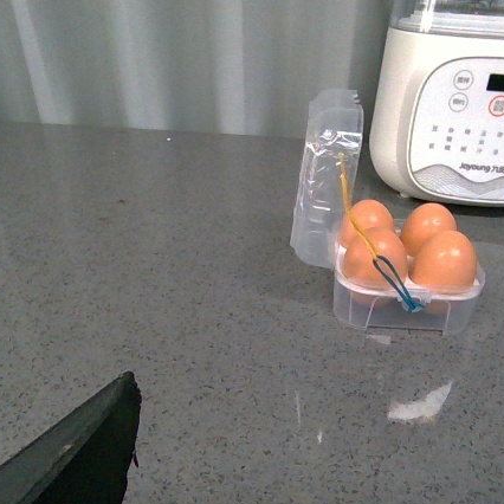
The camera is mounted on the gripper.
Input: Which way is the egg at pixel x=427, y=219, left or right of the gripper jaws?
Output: Right.
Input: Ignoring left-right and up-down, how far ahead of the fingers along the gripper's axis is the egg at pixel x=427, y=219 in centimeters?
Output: Approximately 23.9 centimeters.
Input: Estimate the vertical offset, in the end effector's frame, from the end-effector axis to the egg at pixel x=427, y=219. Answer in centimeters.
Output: Down by 5.4 centimeters.
